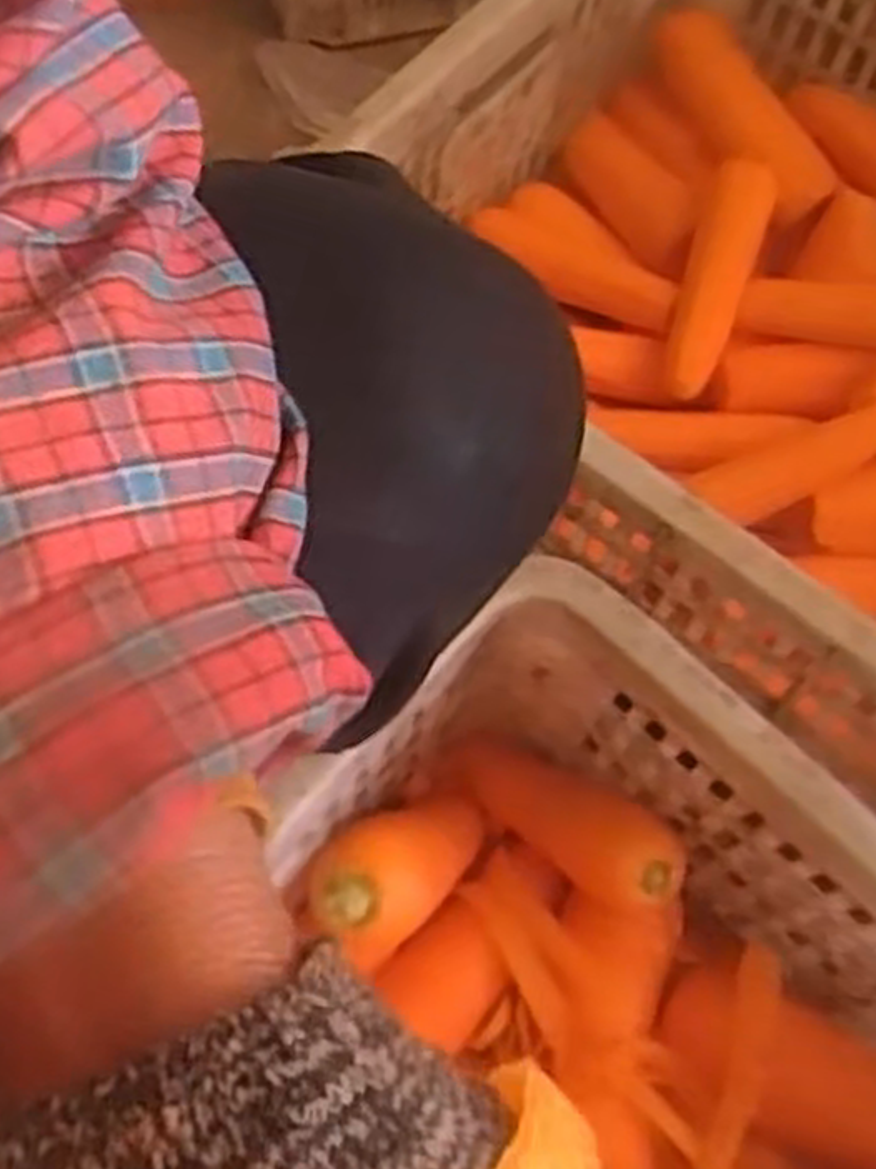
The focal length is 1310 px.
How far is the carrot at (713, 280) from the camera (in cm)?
65.5
